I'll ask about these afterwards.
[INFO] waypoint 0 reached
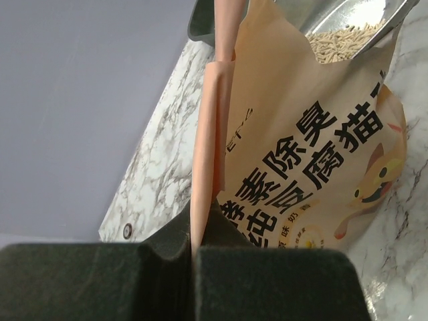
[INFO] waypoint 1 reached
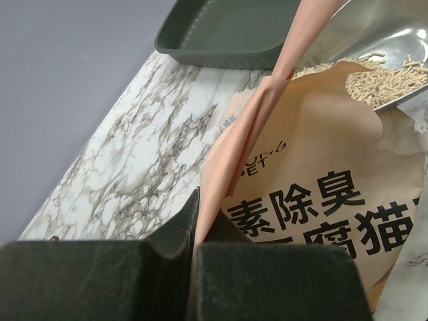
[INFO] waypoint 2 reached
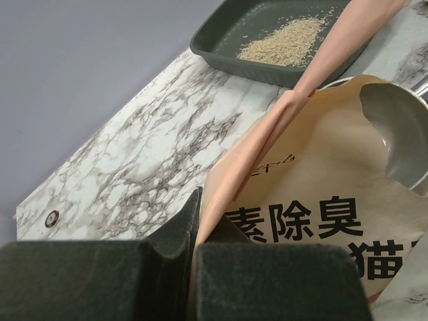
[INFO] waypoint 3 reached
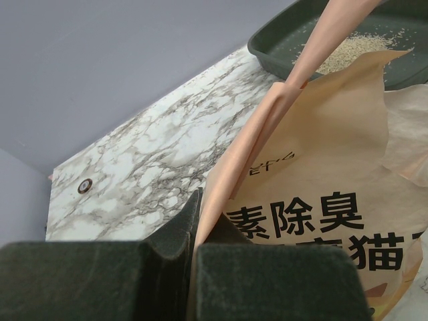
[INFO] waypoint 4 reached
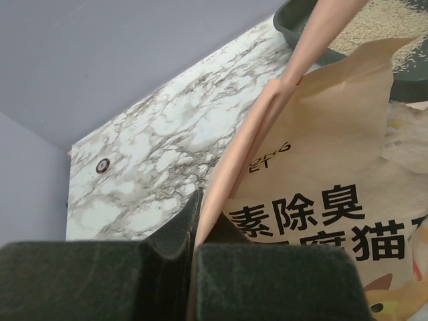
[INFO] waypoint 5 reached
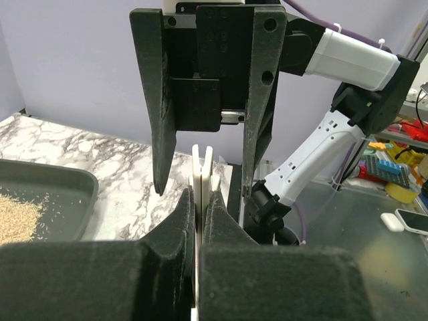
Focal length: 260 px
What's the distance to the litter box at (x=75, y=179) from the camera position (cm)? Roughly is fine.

60 cm or so.

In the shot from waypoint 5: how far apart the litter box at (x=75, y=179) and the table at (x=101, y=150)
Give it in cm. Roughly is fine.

Around 17 cm.

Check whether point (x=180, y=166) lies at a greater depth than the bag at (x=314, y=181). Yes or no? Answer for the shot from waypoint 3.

Yes.

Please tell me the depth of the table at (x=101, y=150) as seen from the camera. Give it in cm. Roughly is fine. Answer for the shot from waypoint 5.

It's about 75 cm away.

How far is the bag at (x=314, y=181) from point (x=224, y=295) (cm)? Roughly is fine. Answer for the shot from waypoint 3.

I get 13 cm.

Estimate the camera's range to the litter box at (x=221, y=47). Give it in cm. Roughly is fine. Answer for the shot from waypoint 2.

Approximately 62 cm.

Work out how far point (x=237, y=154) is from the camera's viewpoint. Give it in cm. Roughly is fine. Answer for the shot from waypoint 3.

Approximately 9 cm.

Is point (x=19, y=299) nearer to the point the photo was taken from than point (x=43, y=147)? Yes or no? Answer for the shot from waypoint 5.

Yes.

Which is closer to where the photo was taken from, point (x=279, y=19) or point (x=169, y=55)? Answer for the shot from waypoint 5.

Point (x=279, y=19) is the nearer one.

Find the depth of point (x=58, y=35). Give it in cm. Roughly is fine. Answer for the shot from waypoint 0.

It's about 57 cm away.

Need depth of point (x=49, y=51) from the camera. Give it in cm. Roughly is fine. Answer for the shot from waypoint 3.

About 57 cm from the camera.

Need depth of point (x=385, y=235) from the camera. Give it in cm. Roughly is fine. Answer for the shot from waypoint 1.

It's 15 cm away.

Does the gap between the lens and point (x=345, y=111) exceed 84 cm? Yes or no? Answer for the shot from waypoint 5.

No.

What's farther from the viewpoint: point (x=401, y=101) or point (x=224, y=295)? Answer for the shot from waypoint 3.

Point (x=401, y=101) is the farther one.

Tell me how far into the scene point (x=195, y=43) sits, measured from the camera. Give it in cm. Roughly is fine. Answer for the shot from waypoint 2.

The depth is 58 cm.

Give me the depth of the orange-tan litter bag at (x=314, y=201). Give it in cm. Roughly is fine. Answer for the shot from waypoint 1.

Close to 15 cm.

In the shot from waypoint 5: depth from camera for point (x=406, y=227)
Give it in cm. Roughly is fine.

That's 71 cm.

